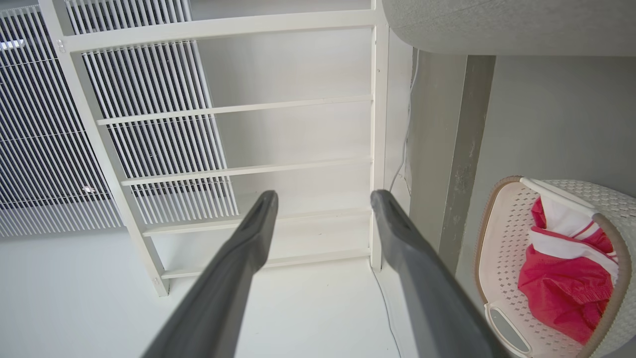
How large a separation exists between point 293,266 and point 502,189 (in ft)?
2.522

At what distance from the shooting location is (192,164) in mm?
820

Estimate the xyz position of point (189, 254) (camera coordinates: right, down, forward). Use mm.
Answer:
(-550, 332, 1012)

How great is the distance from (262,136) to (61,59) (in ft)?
2.052

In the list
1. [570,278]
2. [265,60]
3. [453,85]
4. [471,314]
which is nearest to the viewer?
[471,314]

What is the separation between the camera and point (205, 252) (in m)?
1.012

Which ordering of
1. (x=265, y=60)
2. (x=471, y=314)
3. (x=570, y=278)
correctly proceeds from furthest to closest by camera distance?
(x=265, y=60) → (x=570, y=278) → (x=471, y=314)

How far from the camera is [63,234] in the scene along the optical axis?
1.060 metres

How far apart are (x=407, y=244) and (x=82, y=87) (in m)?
0.937

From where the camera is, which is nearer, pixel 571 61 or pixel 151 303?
pixel 571 61

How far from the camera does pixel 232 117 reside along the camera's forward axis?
0.944 metres

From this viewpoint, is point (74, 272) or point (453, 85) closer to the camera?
point (453, 85)

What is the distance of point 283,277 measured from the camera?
95.1 cm

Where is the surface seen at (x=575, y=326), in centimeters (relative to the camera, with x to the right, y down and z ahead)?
(40.3, 23.8, 35.5)

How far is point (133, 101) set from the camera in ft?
2.362

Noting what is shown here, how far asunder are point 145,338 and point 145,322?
0.059 meters

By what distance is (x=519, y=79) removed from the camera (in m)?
0.500

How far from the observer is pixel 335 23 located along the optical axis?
64.1cm

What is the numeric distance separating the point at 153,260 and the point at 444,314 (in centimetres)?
111.9

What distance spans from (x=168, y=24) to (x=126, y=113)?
0.988 feet

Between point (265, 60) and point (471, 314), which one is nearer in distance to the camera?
point (471, 314)

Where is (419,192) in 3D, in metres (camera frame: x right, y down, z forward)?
(0.372, 0.059, 0.905)

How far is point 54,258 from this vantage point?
101.7 cm
